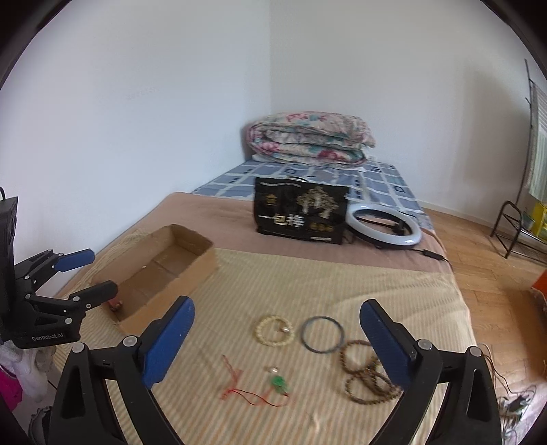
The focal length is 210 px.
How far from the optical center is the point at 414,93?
1043mm

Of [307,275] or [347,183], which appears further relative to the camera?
[347,183]

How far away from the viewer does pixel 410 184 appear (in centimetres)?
144.7

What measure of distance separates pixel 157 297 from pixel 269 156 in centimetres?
111.0

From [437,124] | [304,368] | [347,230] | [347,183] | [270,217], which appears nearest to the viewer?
[304,368]

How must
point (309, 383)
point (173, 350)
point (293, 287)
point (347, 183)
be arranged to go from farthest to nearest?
point (347, 183) > point (293, 287) > point (309, 383) > point (173, 350)

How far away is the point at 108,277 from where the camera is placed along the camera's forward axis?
0.349m

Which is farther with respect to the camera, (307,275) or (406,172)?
(406,172)

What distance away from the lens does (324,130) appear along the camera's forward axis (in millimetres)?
1027

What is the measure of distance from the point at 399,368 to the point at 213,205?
708 mm

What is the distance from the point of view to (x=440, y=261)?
0.445 m

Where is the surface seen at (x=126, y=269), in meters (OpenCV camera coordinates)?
(-0.339, 0.073, 0.391)

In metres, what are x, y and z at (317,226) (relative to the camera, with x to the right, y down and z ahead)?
(0.103, -0.028, 0.506)

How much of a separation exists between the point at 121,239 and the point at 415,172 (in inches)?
74.91

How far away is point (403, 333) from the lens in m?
0.072

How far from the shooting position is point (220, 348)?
0.947ft

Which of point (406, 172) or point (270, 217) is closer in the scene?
point (270, 217)

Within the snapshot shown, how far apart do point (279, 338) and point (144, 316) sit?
0.739ft

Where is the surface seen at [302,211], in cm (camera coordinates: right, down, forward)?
(6.7, -6.3, 50.7)

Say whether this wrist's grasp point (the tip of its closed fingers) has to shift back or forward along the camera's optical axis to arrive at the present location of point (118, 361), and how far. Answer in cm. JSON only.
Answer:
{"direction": "back", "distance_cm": 7.8}

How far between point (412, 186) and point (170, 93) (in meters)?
1.772

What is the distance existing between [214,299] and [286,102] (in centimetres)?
160.7

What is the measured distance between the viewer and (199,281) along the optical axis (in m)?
0.402

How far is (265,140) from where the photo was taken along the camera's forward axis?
1.175 metres

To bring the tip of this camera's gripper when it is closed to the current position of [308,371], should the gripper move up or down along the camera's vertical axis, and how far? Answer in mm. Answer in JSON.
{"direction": "down", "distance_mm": 157}

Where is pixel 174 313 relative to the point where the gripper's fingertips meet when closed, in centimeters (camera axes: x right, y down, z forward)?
(-4.9, 0.0, -4.1)

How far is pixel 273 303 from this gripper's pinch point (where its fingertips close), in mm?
253
